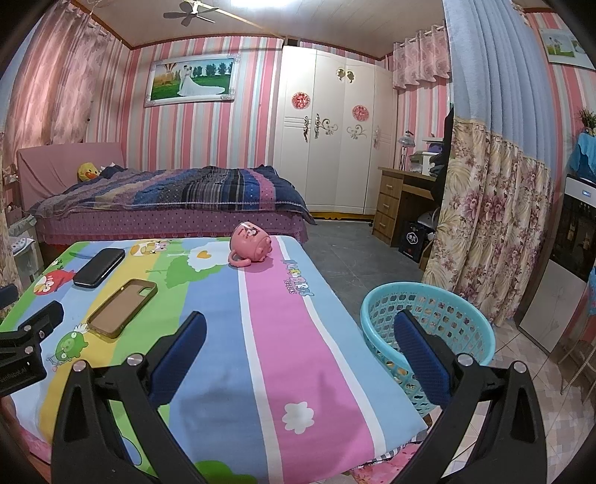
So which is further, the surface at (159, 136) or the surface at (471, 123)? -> The surface at (159, 136), by depth.
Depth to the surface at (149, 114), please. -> About 232 cm.
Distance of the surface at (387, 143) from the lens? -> It's about 263 cm away.
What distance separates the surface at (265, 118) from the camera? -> It's 276 cm away.
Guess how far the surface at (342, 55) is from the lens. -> 252 cm from the camera.
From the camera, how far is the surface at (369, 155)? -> 263 cm, roughly.
